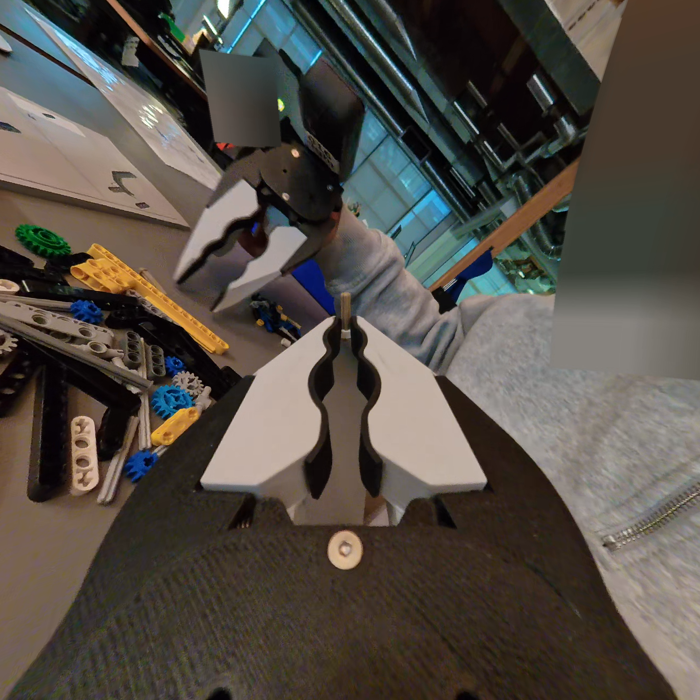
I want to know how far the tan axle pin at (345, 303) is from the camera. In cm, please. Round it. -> 14 cm
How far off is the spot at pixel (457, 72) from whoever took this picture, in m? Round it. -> 3.72 m
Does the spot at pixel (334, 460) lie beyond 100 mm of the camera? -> yes
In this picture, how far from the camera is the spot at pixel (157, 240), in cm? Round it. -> 27 cm
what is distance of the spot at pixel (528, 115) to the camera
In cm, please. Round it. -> 327 cm
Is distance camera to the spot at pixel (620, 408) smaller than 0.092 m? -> no
